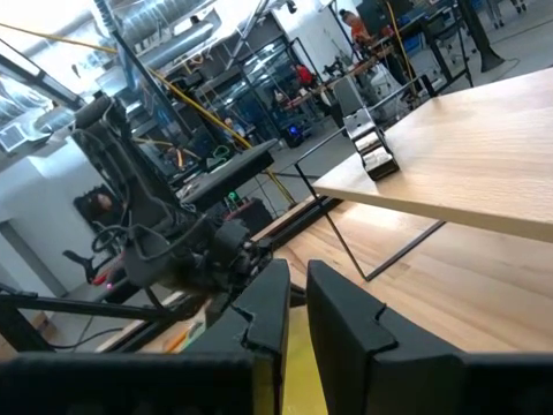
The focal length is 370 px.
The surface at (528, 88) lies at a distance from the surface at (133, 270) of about 44cm.
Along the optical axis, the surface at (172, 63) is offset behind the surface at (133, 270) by 435cm.
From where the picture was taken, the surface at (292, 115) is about 494cm away.
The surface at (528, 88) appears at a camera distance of 32cm.
